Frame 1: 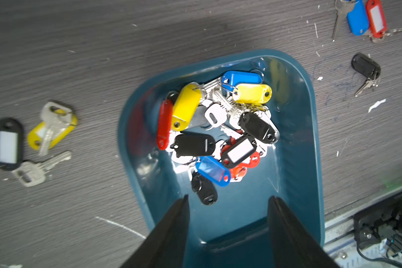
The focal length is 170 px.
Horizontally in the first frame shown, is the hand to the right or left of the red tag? left
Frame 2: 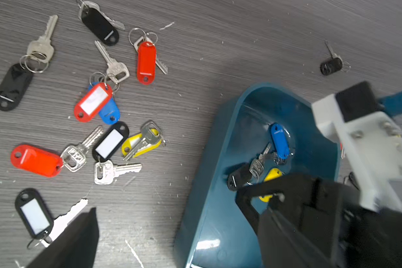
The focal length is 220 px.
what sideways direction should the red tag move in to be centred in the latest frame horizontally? right
